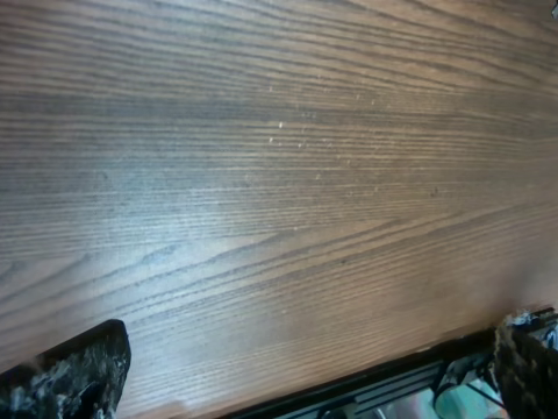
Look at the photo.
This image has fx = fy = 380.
[request] Depth check: is the surface at column 448, row 347 in front of the surface at column 451, row 106 from the camera's point of view? Answer yes or no.
[reply] No.
[request] What is the direct line distance between the surface at column 350, row 249 and the surface at column 377, row 302?
[reply] About 8.7 centimeters.
[request] how far is it the surface at column 172, row 265 to the surface at column 236, row 120
[reply] 10.5 centimeters
[request] Does the camera see the surface at column 236, row 120 from a shorter distance than the surface at column 172, row 265? Answer yes or no.
[reply] Yes.
